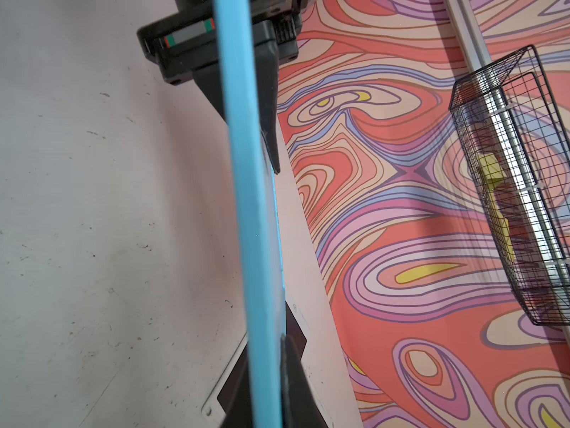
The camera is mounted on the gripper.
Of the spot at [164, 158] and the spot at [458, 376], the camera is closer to the spot at [164, 158].
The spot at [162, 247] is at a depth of 29.2 cm.
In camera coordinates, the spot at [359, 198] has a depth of 63.5 cm.
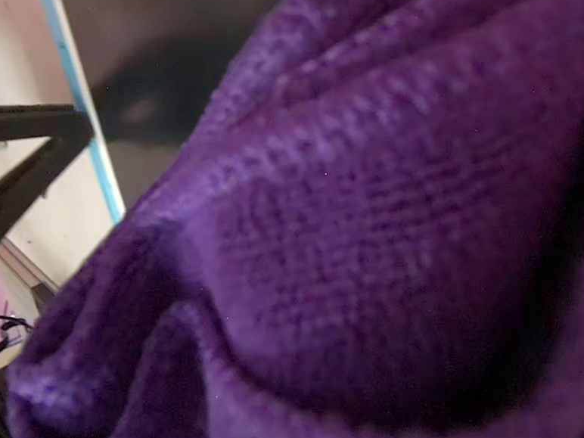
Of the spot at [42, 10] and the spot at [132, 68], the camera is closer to the spot at [132, 68].
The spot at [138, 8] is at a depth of 20.0 cm.
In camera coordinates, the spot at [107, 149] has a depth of 28.1 cm.
